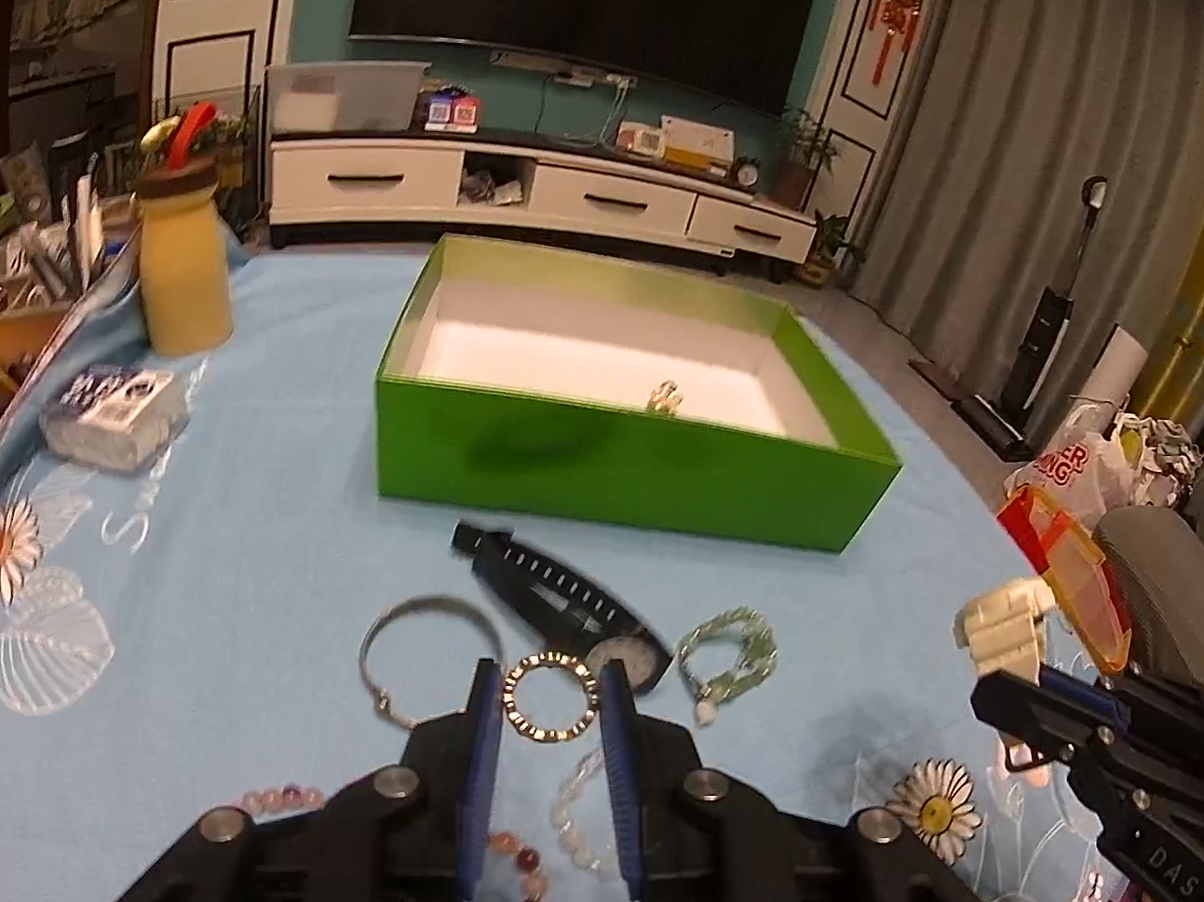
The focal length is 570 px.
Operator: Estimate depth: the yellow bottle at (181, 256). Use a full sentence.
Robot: From where the picture was taken, the yellow bottle at (181, 256) is about 297 millimetres away.
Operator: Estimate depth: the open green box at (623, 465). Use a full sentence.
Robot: From where the picture was taken, the open green box at (623, 465) is about 269 millimetres away.
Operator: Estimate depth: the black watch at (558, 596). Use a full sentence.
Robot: From where the picture was taken, the black watch at (558, 596) is about 232 millimetres away.
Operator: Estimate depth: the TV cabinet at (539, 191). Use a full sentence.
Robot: From where the picture was taken, the TV cabinet at (539, 191) is about 1643 millimetres away.
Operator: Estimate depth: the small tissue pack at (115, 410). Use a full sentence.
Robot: From where the picture was taken, the small tissue pack at (115, 410) is about 246 millimetres away.
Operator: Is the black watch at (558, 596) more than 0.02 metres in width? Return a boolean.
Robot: True
